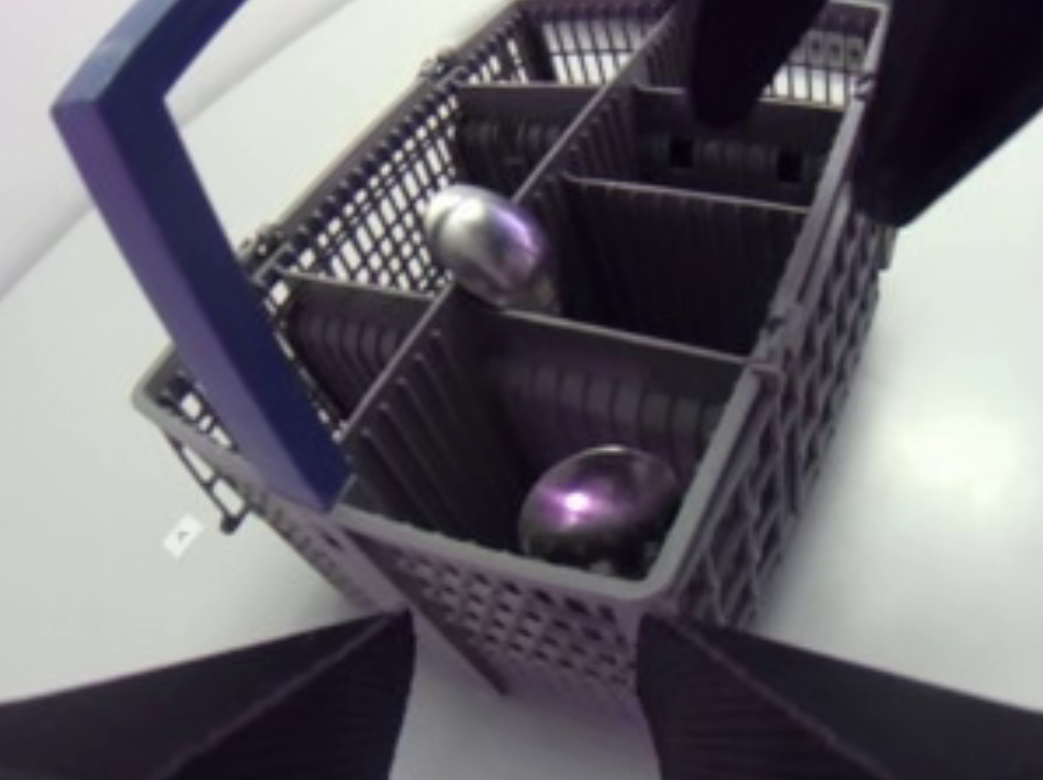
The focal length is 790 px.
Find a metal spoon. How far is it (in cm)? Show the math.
Location: (484, 232)
Endpoints: (425, 215), (553, 279)
Size in pixels = √((553 - 425)² + (279 - 215)²) = 143 px
Actual size ≈ 3.4 cm
Distance from the camera = focal length · actual size / size in pixels = 790 · 3.4 / 143 = 18.8 cm
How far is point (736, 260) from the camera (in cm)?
20.4
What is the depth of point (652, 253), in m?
0.215
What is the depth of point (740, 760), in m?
0.071
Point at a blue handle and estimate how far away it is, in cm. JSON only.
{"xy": [120, 138], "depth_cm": 9.3}
